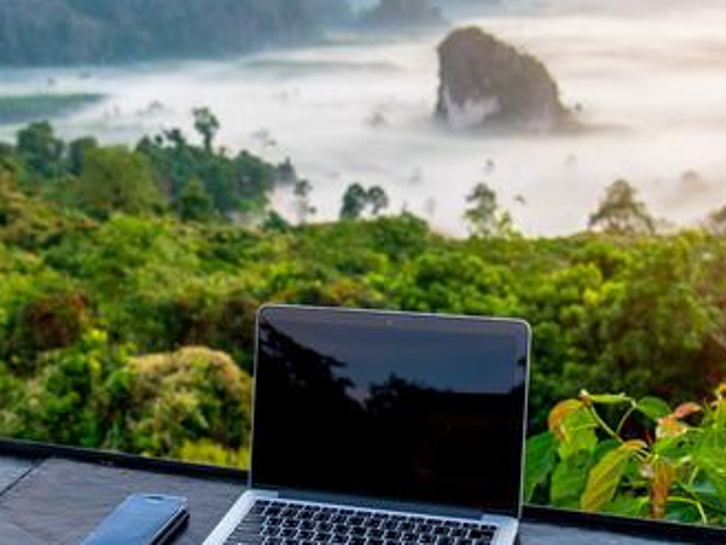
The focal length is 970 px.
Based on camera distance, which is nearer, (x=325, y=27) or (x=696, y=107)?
(x=696, y=107)

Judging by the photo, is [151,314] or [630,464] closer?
[630,464]

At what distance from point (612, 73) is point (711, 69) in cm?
378

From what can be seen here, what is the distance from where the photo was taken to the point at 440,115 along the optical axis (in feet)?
110

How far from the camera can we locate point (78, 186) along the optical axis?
21.7 meters

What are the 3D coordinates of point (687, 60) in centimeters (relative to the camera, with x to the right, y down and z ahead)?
(1056, -690, 3074)

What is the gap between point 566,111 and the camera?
103 ft

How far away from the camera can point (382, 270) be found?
25.0 ft

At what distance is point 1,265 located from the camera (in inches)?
416

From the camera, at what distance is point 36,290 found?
255 inches

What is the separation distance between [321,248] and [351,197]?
12.4 meters

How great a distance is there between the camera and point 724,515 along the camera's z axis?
1039mm

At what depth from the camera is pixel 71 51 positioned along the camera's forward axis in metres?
40.9

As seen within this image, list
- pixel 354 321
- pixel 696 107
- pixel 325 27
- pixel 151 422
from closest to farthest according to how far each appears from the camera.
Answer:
1. pixel 354 321
2. pixel 151 422
3. pixel 696 107
4. pixel 325 27

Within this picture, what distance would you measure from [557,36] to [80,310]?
31.0m

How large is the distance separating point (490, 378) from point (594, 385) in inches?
137

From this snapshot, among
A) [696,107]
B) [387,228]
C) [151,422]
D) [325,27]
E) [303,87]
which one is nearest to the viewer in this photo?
[151,422]

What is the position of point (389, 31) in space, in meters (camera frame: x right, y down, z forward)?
(1.22, -10.98, 43.94)

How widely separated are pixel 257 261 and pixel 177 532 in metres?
10.2

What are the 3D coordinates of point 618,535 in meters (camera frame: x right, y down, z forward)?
(0.22, 0.23, 0.84)

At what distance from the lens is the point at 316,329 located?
3.14ft

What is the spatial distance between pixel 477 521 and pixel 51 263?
11.3 meters
